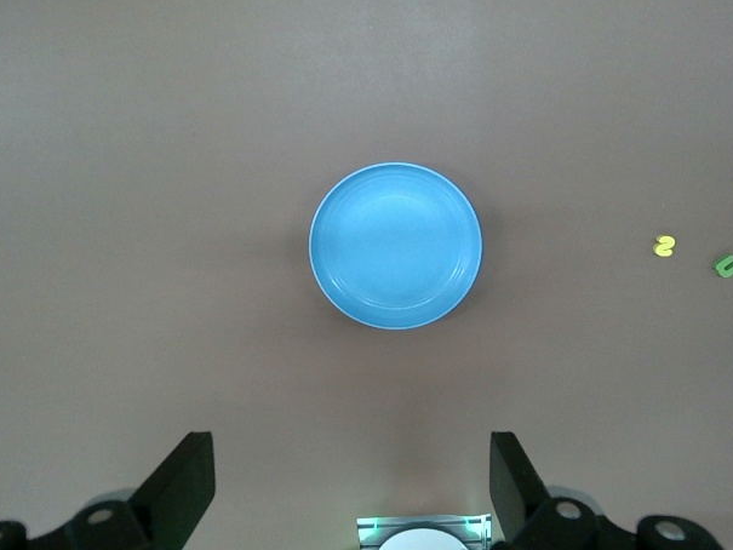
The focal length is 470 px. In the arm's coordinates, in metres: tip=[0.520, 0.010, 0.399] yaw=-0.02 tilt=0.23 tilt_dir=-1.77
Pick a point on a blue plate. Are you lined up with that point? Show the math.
Blue plate: pixel (396, 234)
Going straight down, the gripper lands at: (388, 210)
Offset right in the picture ≈ 0.010 m
Offset up in the picture ≈ -0.028 m
Picture right, in the arm's axes = (cos(yaw), sin(yaw)) = (cos(-0.02), sin(-0.02)) = (1.000, -0.020)
Picture up, in the arm's axes = (-sin(yaw), cos(yaw)) = (0.020, 1.000)
Move = offset right * picture right + offset up * picture up = 0.010 * (1.000, -0.020) + (-0.028) * (0.020, 1.000) = (0.009, -0.028) m
New position = tip + move = (0.520, 0.010) + (0.009, -0.028) = (0.529, -0.018) m
Distance to move = sqrt(0.009^2 + (-0.028)^2) = 0.029 m
Lined up (within 0.02 m)? 0.029 >= 0.02, so no
